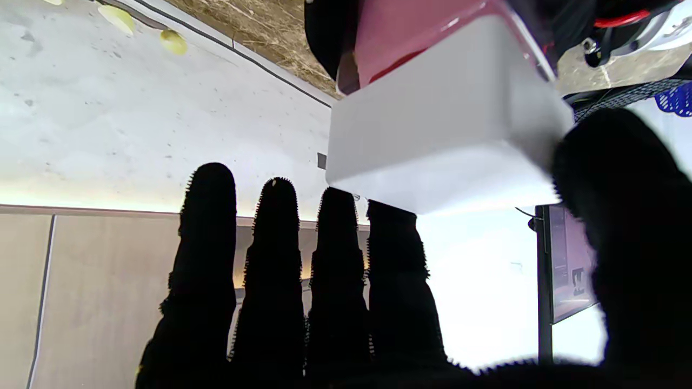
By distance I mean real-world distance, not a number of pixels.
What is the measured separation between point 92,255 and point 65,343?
100 millimetres

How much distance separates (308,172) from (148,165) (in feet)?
1.015

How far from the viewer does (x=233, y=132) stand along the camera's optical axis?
522mm

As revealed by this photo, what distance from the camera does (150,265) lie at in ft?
1.340

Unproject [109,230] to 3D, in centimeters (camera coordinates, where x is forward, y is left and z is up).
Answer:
(36.8, 28.5, -4.7)

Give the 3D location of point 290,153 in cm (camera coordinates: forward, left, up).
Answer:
(61.3, 9.4, 8.2)

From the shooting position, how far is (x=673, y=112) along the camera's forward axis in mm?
1514

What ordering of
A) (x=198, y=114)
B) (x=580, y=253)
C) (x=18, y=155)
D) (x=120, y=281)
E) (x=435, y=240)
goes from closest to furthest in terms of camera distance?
(x=18, y=155), (x=120, y=281), (x=198, y=114), (x=580, y=253), (x=435, y=240)

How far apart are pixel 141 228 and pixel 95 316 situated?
0.380ft

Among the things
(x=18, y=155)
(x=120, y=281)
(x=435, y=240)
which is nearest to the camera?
(x=18, y=155)

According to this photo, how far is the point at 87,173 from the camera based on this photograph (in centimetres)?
35.0

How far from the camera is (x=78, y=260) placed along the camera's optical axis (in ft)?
1.121

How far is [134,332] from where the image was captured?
39.3cm

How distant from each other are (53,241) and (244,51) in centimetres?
45.0

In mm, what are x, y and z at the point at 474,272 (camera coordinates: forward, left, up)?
(1194, -561, -320)

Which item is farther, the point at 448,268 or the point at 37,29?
the point at 448,268

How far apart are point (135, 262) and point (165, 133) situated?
18.6 centimetres

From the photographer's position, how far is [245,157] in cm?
53.0

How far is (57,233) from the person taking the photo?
32.6 cm

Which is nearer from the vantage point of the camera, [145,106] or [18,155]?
[18,155]

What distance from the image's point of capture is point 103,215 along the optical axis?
1.191 ft

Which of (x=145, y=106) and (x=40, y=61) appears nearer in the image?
(x=40, y=61)

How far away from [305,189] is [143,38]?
369mm
